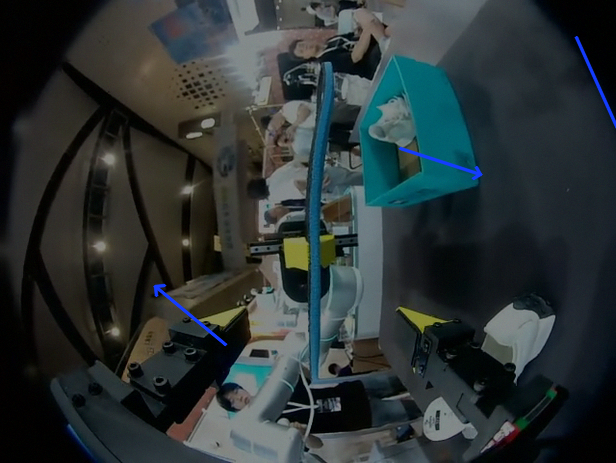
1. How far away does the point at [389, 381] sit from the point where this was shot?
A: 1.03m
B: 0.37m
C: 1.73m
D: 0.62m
A
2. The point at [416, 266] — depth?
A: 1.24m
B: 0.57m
B
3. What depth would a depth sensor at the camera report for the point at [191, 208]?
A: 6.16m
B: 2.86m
A
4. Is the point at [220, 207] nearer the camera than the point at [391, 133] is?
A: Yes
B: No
B
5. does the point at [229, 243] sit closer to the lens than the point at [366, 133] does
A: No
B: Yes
A
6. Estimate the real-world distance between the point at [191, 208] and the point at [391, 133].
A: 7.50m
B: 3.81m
A
